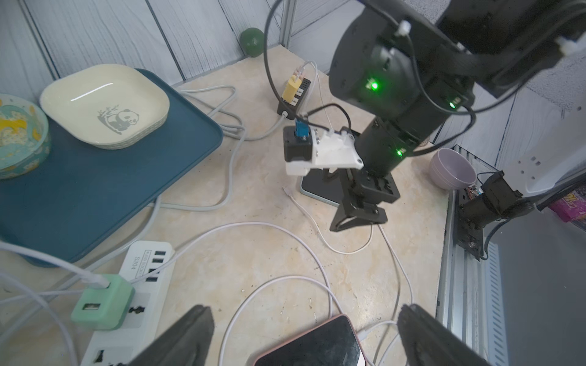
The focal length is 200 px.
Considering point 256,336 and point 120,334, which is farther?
point 256,336

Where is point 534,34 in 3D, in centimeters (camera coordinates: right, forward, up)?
(14.4, 12.6, 9.3)

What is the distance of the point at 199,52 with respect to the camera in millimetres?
492

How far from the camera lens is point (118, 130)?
33.3 centimetres

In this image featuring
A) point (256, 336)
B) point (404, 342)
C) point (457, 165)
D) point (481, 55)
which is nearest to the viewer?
point (404, 342)

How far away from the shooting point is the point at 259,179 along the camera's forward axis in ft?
1.294

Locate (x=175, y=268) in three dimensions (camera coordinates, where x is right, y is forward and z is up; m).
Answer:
(-0.173, 0.282, -0.096)

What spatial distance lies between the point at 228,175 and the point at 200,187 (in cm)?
5.2

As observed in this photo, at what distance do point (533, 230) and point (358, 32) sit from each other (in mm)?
756

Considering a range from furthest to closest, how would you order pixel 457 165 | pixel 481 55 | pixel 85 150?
pixel 457 165, pixel 85 150, pixel 481 55

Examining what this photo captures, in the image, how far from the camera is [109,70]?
33.7cm

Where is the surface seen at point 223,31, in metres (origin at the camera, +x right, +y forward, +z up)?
(-0.194, 0.520, 0.386)

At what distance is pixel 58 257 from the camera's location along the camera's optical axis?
0.247 m

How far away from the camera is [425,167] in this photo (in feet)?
1.875

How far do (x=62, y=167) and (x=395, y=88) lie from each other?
43.3 centimetres

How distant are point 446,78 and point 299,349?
32.0cm

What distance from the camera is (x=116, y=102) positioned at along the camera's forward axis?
348 millimetres

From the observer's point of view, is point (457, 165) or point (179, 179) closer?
point (179, 179)

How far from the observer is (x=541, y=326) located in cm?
40.6

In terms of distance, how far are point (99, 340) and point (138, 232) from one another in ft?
0.406

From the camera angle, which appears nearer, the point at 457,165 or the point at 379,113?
the point at 379,113

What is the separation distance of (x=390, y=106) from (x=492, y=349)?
1.483 ft

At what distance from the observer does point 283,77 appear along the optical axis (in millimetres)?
603
